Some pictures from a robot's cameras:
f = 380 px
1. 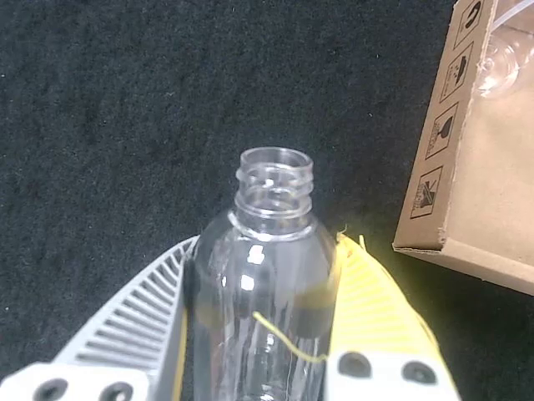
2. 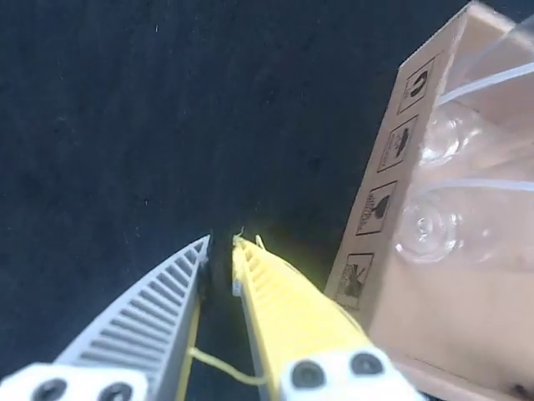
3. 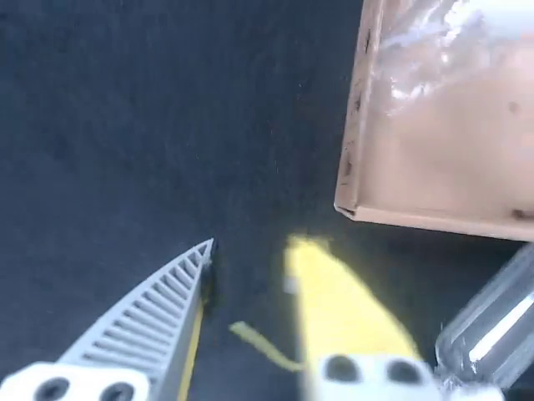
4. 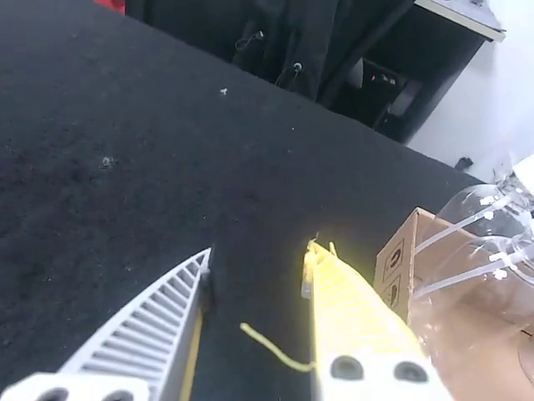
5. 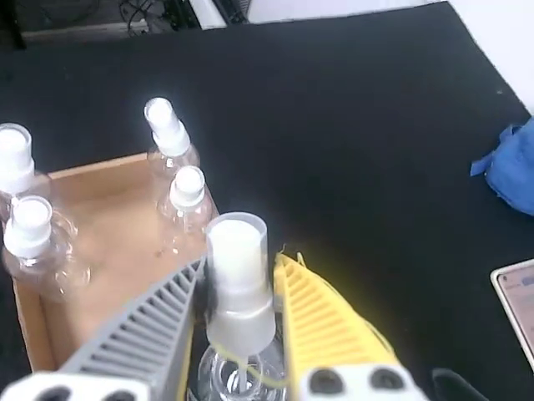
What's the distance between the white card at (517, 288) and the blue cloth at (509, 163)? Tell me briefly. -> About 5.8 inches, straight-line.
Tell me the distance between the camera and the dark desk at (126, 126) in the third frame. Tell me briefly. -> Roughly 9.3 inches.
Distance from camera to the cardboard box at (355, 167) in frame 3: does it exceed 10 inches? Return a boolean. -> false
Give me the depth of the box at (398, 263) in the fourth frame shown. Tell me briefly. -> 8.7 inches or so.
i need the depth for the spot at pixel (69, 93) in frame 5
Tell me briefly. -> Roughly 16.9 inches.
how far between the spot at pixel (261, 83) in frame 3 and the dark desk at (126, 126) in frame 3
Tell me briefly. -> Looks like 3.5 inches.
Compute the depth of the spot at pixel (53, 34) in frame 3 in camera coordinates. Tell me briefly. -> I'd say 9.1 inches.
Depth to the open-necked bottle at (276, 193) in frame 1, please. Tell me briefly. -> I'd estimate 4.0 inches.
